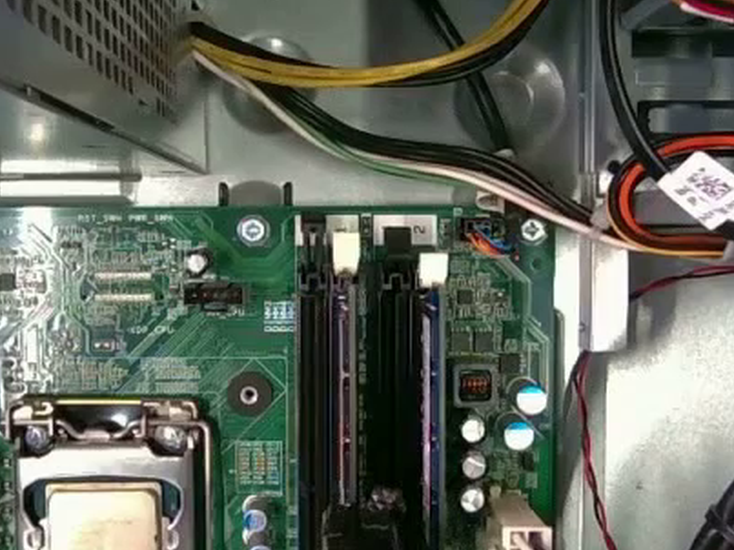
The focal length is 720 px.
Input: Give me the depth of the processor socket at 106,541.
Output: ~184 mm
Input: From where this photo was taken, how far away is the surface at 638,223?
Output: ~174 mm
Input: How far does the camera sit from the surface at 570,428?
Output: ~204 mm
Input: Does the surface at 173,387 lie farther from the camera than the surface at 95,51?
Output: yes
